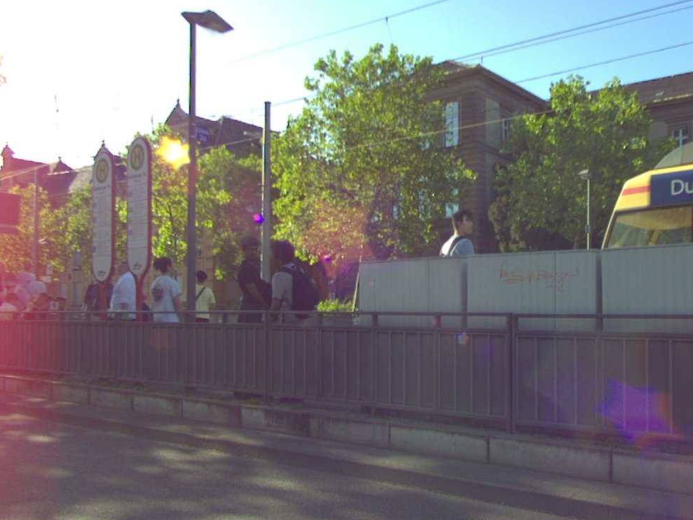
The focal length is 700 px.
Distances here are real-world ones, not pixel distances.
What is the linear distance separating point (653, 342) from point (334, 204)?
112 feet

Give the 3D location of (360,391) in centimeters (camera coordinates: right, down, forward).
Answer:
(13, 118, 648)

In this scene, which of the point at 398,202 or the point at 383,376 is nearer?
the point at 383,376

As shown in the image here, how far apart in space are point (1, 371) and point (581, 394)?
999 cm

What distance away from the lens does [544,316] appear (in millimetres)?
5424

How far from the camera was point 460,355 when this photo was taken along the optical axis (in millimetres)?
5799

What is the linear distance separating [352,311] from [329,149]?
31410 mm

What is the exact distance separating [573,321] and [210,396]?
428 cm

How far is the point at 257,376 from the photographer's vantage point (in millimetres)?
7419

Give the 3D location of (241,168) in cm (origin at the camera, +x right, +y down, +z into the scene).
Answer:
(-775, -660, 5349)

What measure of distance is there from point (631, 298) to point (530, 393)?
105 centimetres

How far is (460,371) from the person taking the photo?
19.0 feet

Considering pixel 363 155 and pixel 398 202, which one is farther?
pixel 398 202

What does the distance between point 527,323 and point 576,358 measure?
1.76 feet

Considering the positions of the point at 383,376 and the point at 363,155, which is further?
the point at 363,155

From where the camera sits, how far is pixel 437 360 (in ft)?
19.5

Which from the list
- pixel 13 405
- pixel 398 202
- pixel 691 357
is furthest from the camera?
pixel 398 202

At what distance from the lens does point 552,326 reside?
5.37 meters

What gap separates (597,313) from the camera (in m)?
5.02

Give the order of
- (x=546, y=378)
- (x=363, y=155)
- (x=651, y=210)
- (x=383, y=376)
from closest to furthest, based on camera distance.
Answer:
(x=546, y=378) → (x=383, y=376) → (x=651, y=210) → (x=363, y=155)

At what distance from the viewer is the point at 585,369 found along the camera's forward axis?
508 cm

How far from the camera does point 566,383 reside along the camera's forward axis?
5171 mm

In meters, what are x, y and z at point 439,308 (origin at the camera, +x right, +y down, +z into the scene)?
(0.81, 0.41, 6.08)
